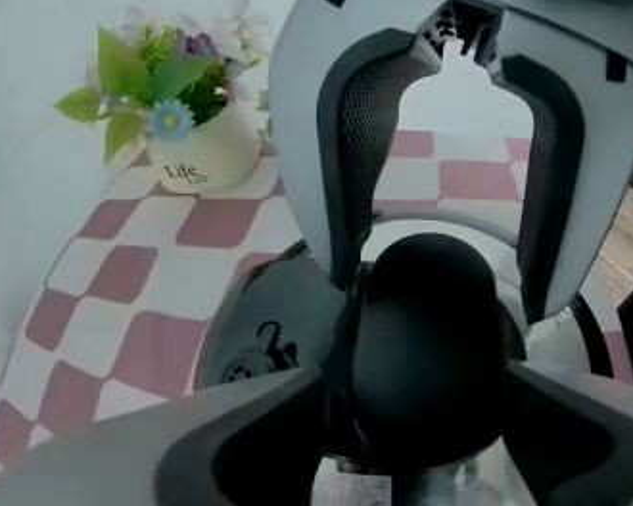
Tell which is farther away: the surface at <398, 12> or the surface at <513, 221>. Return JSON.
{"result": "surface at <513, 221>"}

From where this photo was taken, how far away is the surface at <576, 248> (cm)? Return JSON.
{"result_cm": 7.7}

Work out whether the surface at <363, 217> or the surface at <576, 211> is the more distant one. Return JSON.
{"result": "surface at <363, 217>"}

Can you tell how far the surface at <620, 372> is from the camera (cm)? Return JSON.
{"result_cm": 12.2}

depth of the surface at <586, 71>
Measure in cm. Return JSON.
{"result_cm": 5.1}

